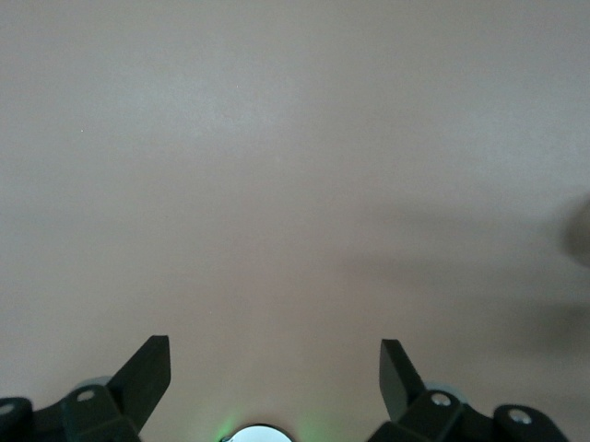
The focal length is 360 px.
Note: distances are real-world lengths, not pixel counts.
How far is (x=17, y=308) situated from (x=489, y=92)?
93.4 cm

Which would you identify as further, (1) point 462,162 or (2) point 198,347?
(2) point 198,347

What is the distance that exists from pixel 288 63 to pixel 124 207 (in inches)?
14.89

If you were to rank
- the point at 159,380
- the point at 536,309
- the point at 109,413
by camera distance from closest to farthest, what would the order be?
the point at 109,413
the point at 159,380
the point at 536,309

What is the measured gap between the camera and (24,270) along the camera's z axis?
2.198ft

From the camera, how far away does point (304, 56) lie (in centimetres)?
57.1

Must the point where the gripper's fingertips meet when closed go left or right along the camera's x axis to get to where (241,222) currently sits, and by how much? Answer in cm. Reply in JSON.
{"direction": "left", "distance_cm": 8.9}

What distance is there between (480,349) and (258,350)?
405 mm

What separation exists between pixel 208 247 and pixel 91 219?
0.220 meters

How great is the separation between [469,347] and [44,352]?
0.814 metres

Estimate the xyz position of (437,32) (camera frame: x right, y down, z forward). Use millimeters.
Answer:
(218, -300, 552)

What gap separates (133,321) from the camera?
676 millimetres

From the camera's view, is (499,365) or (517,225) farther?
(499,365)

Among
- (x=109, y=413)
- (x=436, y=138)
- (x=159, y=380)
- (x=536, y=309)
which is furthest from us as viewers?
(x=536, y=309)

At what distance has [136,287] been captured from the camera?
2.173 feet

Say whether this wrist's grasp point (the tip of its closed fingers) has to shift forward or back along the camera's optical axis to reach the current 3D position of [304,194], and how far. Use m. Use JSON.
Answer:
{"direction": "forward", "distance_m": 0.447}

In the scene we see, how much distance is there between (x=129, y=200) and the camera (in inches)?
24.92

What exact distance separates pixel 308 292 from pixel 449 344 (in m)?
0.273

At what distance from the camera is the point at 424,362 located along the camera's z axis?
65.2 cm

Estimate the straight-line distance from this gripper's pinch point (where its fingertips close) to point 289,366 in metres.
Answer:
0.548

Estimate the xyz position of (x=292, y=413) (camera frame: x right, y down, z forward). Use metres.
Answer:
(-0.010, 0.367, 0.690)

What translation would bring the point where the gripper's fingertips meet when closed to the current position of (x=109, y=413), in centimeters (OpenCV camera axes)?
(-4.4, -0.8, -6.3)

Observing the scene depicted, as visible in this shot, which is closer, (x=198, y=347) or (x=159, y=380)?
(x=159, y=380)

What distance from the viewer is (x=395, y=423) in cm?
9.5

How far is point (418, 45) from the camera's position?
1.830 feet

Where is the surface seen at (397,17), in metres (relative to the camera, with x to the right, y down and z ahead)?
(0.156, -0.323, 0.552)

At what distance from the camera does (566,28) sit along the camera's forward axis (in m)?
0.541
